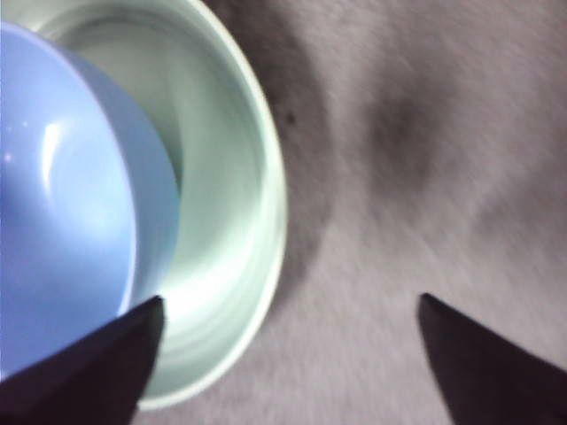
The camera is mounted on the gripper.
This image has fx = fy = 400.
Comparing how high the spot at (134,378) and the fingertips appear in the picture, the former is lower.
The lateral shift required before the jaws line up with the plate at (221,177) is 0.032 meters left.
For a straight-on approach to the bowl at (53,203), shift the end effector 0.121 meters left and 0.002 meters up.
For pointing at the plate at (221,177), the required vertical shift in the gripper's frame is up.
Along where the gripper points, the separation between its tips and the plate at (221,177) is 0.073 meters.
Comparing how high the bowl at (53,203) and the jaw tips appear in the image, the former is higher.
